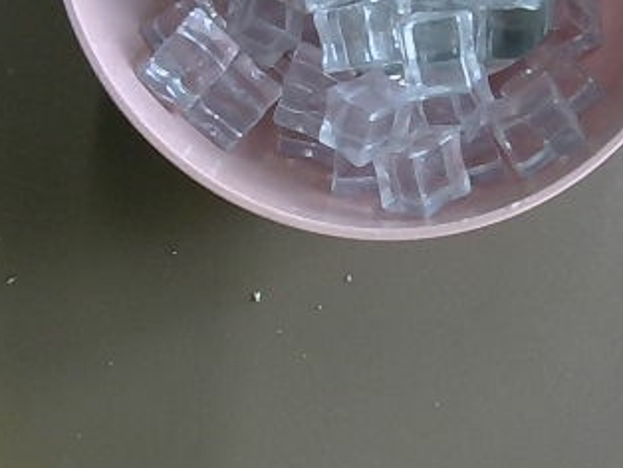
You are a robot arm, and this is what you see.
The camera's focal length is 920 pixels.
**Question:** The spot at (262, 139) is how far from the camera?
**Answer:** 0.318 m

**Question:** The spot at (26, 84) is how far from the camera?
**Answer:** 0.367 m

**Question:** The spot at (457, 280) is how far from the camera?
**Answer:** 0.360 m

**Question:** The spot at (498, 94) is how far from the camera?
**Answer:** 0.295 m

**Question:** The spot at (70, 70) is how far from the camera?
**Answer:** 0.366 m

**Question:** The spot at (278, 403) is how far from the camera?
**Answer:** 0.365 m

